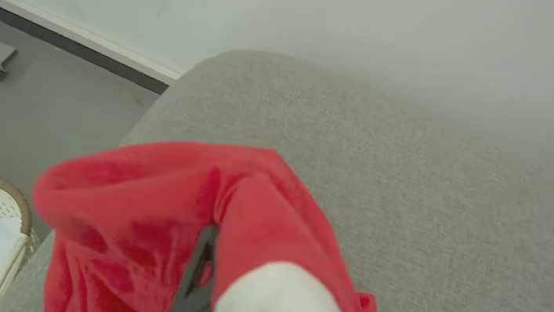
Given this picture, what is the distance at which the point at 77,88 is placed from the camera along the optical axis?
0.628 meters

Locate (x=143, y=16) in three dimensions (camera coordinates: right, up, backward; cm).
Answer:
(-21.0, 22.2, -60.0)

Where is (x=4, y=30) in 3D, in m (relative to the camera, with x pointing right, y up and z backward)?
(-0.503, 0.235, -0.659)

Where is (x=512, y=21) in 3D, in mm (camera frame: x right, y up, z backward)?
(218, 125, -399)

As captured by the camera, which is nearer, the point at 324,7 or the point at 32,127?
the point at 324,7

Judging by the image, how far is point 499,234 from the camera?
0.236 metres

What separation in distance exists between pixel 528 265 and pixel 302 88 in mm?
171

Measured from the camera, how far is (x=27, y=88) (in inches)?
23.88

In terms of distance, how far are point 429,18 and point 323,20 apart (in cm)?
11.6

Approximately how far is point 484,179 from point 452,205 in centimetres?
3.7

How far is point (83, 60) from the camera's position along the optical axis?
26.28 inches

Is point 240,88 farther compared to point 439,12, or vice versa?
point 439,12

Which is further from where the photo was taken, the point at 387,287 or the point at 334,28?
the point at 334,28

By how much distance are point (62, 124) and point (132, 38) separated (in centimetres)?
18.8

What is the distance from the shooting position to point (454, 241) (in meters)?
0.226

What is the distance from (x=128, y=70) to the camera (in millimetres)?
652

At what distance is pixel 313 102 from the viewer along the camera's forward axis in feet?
0.914

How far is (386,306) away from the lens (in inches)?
7.75

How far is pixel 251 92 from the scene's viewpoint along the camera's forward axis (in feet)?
0.912

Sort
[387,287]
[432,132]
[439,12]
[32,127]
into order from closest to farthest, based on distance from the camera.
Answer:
1. [387,287]
2. [432,132]
3. [439,12]
4. [32,127]

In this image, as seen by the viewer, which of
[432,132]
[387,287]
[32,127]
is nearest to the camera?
[387,287]

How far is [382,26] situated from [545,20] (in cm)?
14.7

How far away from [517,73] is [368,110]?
239 millimetres
